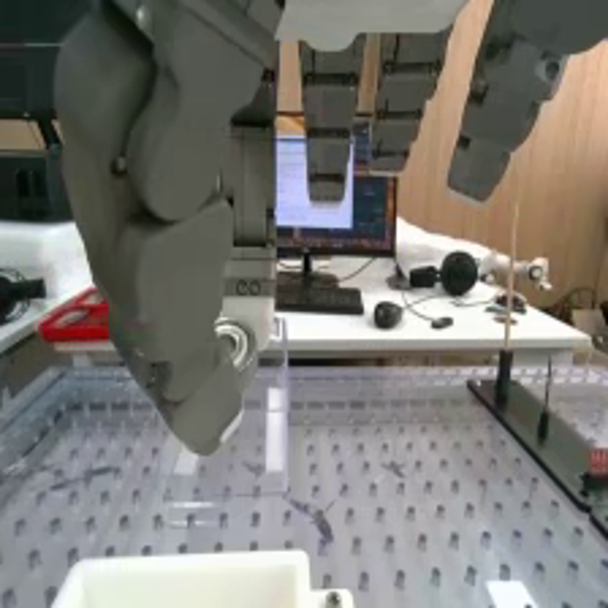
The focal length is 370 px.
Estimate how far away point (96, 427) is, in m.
0.37
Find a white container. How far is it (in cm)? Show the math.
Pixel: (278, 579)
Opposite edges: (66, 579), (308, 579)
Apparent span = 308 - 66 = 242 px
Actual span ≈ 10.8 cm
Distance from the camera = focal length × actual span / apparent span = 370 × 10.8 / 242 = 16.5 cm
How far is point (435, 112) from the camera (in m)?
2.52
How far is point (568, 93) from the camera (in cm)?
269.9
